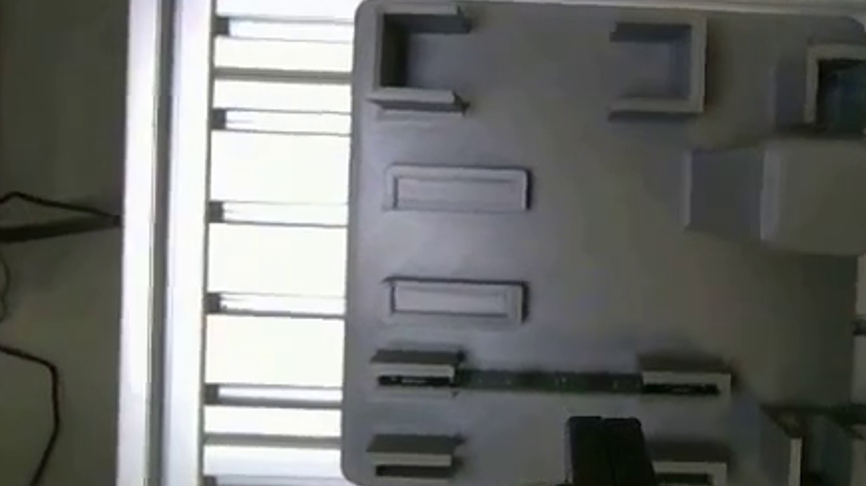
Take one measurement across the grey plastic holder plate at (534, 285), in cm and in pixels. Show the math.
Actual span ~ 21.5 cm
Edge pixels: (352, 241), (855, 261)
Apparent span = sqrt((855 - 352)**2 + (261 - 241)**2) = 503 px
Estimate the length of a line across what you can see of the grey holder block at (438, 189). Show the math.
Actual span ~ 5.9 cm
Edge pixels: (385, 189), (528, 189)
Apparent span = 528 - 385 = 143 px
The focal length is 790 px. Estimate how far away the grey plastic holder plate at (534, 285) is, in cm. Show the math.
Distance from the camera = focal length * actual span / apparent span = 790 * 21.5 / 503 = 33.8 cm
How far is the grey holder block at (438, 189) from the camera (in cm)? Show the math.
Distance from the camera = focal length * actual span / apparent span = 790 * 5.9 / 143 = 32.6 cm
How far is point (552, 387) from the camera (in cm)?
32.8
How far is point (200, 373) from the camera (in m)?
0.339
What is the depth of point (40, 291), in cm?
121.1
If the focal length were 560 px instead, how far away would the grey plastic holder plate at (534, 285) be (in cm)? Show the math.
Distance from the camera = focal length * actual span / apparent span = 560 * 21.5 / 503 = 23.9 cm
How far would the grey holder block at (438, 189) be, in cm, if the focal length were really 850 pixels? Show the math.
Distance from the camera = focal length * actual span / apparent span = 850 * 5.9 / 143 = 35.1 cm
